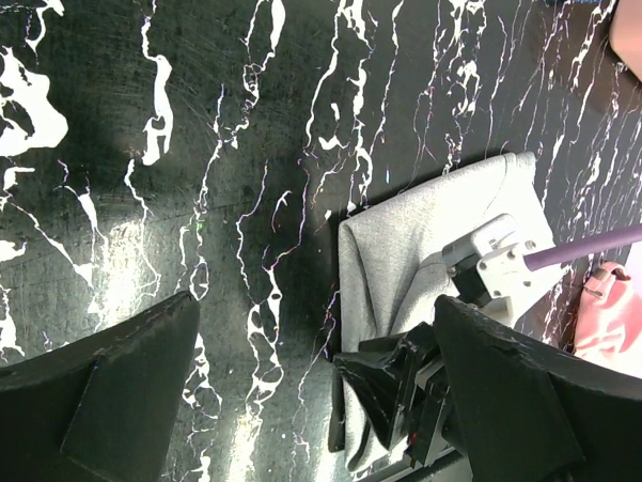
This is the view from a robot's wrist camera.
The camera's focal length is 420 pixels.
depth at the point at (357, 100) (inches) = 10.9
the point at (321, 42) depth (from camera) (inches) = 9.8
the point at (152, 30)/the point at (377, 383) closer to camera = point at (152, 30)
